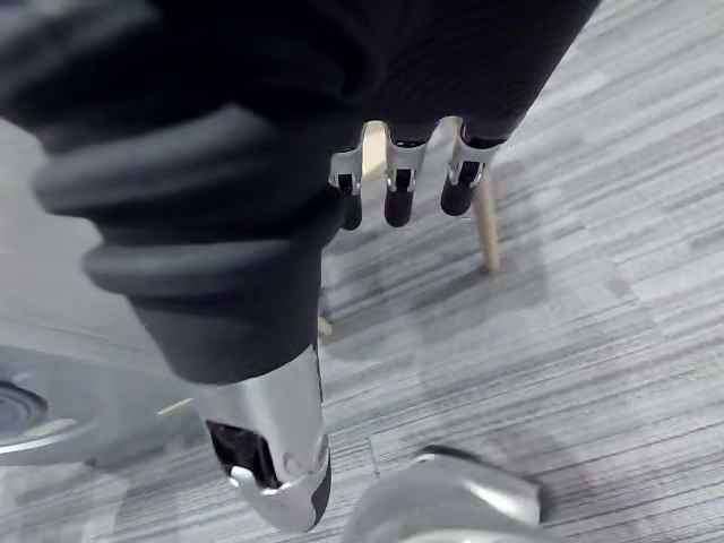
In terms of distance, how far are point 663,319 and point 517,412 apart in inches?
10.16

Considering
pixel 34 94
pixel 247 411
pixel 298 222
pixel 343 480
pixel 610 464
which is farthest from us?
pixel 343 480

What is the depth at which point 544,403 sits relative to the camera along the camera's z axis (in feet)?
1.772

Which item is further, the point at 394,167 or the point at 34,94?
the point at 394,167

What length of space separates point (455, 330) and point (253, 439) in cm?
56.0

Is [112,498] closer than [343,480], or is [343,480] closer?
[343,480]

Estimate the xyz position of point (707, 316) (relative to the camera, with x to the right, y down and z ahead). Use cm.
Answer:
(51.9, 4.9, 49.3)

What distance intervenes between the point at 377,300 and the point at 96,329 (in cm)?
47.0

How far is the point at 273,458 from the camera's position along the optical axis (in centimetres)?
12.5

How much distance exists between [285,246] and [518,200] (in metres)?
0.705

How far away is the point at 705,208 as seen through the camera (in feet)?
1.759

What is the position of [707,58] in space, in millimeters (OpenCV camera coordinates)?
(653, -414, 606)

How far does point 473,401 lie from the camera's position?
580 millimetres

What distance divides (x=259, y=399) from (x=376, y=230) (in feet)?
2.267

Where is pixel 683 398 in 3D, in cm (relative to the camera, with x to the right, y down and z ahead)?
(46.6, 16.3, 47.5)

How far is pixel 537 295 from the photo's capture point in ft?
1.952

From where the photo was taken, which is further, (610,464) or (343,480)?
(343,480)

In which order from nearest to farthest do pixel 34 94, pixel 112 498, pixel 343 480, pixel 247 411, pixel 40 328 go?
pixel 34 94
pixel 247 411
pixel 40 328
pixel 343 480
pixel 112 498

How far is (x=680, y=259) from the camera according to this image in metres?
0.530

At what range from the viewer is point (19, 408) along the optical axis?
427 mm

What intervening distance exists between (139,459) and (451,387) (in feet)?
2.479

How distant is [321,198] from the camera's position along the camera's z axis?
2.46 inches

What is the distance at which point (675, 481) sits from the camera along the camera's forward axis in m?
0.449
